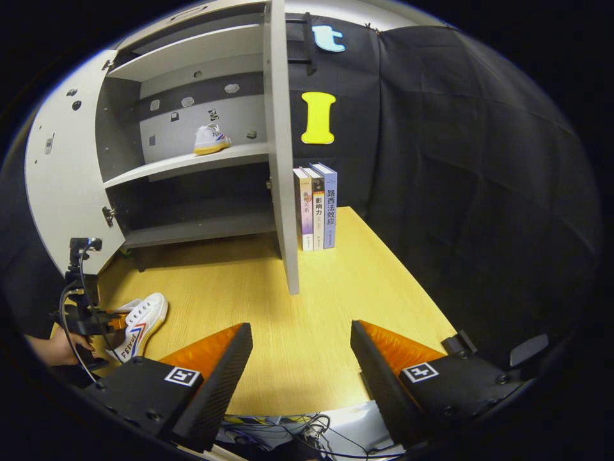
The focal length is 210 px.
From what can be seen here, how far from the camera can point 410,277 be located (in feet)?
1.59

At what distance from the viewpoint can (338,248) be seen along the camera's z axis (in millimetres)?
620

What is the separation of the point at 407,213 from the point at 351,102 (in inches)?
26.84

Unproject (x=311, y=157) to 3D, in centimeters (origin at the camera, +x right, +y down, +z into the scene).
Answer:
(2.5, -37.4, 86.9)

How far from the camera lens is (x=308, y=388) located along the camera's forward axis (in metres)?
0.24

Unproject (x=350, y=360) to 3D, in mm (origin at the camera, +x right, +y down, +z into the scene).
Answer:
(81, 262, 291)

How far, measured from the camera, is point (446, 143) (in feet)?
2.02

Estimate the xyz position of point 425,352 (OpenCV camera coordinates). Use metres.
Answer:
(0.066, 0.074, 0.077)

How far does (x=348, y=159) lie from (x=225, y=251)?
746mm

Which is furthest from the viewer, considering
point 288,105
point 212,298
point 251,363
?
point 212,298

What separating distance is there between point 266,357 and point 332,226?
42.3 cm

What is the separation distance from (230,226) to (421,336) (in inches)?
20.95

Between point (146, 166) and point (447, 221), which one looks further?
point (447, 221)

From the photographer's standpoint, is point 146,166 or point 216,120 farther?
point 216,120

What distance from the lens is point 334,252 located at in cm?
59.9

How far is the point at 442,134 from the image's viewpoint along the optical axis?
2.008 ft

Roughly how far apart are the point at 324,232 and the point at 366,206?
0.65 metres

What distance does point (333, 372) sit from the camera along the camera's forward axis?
269 mm

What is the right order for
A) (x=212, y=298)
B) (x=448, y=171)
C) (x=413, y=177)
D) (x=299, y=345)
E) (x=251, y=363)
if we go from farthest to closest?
1. (x=413, y=177)
2. (x=448, y=171)
3. (x=212, y=298)
4. (x=299, y=345)
5. (x=251, y=363)

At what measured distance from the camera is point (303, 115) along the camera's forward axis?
2.474 feet

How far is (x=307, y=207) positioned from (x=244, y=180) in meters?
0.35

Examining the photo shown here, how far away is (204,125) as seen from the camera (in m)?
0.55

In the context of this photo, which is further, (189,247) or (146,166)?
(189,247)
